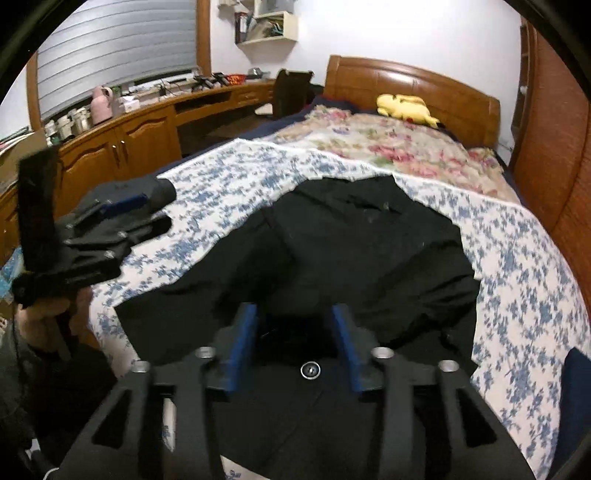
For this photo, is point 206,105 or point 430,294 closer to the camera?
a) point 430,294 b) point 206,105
a) point 430,294
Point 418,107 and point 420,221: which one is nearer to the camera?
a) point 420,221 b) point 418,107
a) point 420,221
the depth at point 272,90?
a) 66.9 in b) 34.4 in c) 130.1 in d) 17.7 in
a) 66.9 in
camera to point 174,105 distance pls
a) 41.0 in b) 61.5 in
a) 41.0 in
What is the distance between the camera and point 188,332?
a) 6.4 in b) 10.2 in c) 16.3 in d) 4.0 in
b) 10.2 in
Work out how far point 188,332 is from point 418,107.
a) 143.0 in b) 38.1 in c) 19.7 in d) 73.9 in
d) 73.9 in
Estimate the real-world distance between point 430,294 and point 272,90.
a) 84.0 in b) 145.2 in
a) 84.0 in
